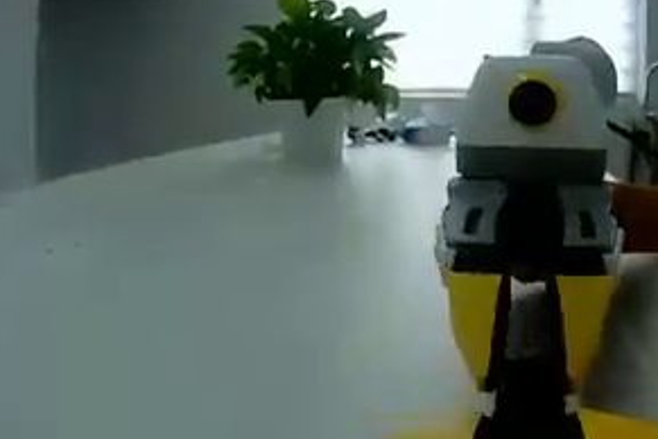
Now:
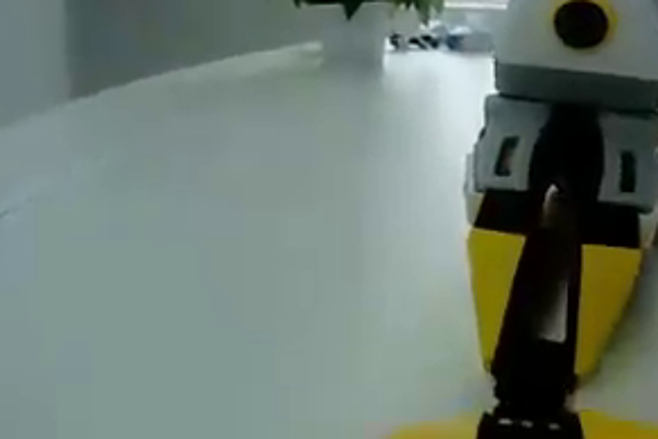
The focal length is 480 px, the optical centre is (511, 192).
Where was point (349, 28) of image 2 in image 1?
[309, 124]
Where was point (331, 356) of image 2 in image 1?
[317, 430]
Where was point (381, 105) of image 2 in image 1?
[343, 194]
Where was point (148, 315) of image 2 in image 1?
[147, 396]
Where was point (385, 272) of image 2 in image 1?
[358, 359]
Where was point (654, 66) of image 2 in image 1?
moved
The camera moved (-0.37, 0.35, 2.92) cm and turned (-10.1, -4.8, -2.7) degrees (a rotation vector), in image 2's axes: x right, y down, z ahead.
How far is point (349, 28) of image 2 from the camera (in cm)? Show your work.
Match in image 1: (309, 124)
Lens distortion: too large to triangulate
Estimated depth ≈ 83.2 cm
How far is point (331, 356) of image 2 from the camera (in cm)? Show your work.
Match in image 1: (317, 430)
Lens distortion: too large to triangulate
Estimated depth ≈ 14.5 cm
